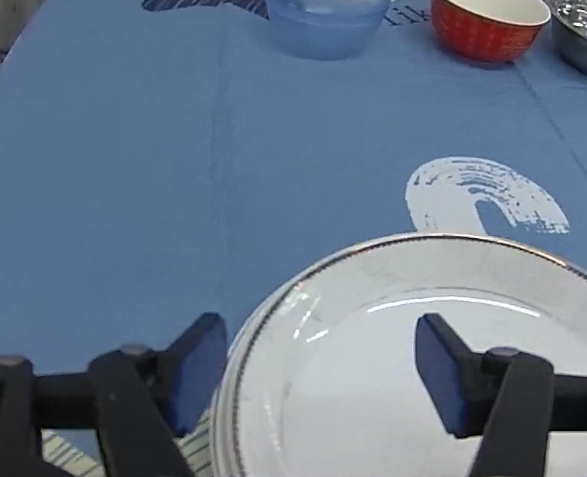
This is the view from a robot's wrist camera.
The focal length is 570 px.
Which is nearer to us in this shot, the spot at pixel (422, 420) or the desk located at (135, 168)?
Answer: The spot at pixel (422, 420) is closer.
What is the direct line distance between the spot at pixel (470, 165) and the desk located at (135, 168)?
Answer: Just about 21.2 centimeters.
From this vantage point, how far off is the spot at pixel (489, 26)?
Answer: About 41.0 centimeters from the camera.
